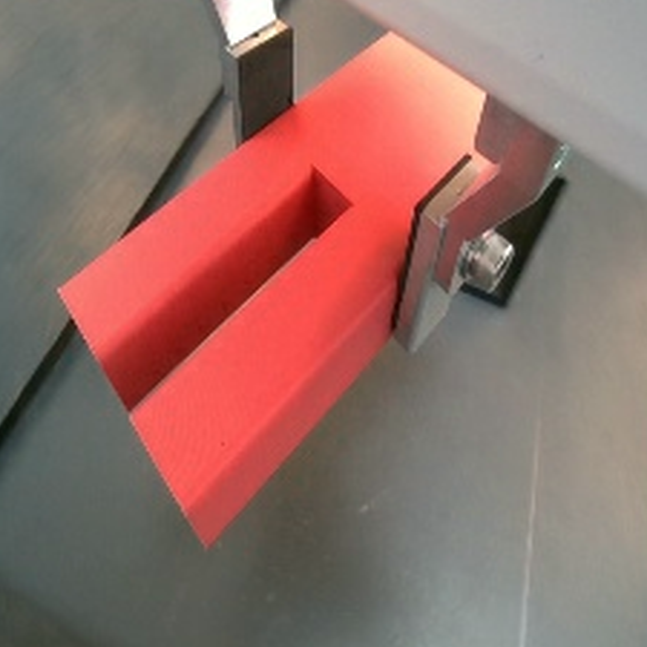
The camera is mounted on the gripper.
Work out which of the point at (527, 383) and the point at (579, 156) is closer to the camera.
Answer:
the point at (527, 383)
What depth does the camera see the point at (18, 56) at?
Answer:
about 23.7 centimeters
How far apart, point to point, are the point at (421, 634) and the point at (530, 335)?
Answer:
about 14.4 centimeters
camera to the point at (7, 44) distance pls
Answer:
about 23.3 centimeters
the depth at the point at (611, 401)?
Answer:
about 25.1 centimeters
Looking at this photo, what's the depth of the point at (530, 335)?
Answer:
about 26.7 centimeters
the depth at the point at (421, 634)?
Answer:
about 19.3 centimeters
